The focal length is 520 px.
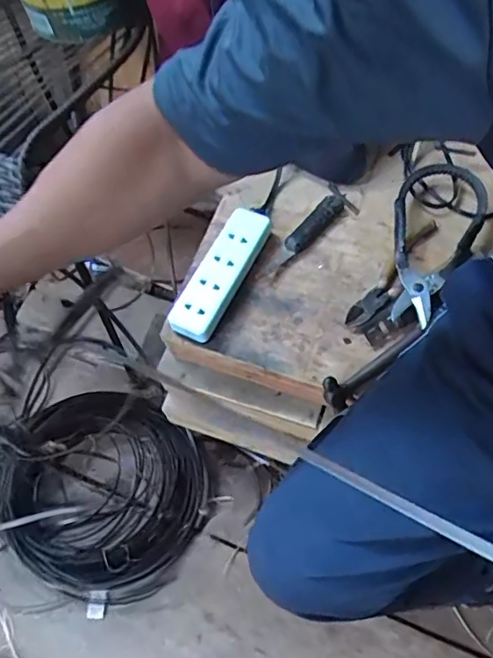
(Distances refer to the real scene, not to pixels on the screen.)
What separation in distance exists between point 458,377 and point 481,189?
283 millimetres

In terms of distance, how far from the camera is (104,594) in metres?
0.725

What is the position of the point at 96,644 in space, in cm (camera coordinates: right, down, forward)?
(-20.5, 43.3, 71.0)

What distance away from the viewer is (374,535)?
16.01 inches

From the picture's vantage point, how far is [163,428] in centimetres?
86.6

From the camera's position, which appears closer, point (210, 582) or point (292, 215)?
point (292, 215)

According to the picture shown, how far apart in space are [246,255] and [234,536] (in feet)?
1.428

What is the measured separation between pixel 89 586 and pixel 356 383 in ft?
1.613

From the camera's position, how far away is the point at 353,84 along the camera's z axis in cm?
24.6

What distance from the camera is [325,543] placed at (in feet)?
1.348

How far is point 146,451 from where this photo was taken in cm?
83.7

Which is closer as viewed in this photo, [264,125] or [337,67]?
[337,67]

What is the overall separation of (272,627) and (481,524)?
41.9 centimetres

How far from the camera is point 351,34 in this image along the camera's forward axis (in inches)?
9.02

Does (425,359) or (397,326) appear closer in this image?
(425,359)

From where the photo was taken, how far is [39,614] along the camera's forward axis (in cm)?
73.0

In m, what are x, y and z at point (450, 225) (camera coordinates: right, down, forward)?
(0.241, -0.123, 0.612)

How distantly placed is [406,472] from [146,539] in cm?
47.6

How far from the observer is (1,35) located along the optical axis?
75.2cm

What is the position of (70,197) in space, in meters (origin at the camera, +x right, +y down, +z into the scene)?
(-0.115, -0.086, 0.338)

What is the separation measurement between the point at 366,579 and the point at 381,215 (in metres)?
0.411

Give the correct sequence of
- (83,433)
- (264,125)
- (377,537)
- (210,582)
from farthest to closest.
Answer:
(83,433), (210,582), (377,537), (264,125)

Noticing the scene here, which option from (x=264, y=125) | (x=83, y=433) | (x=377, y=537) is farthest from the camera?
(x=83, y=433)
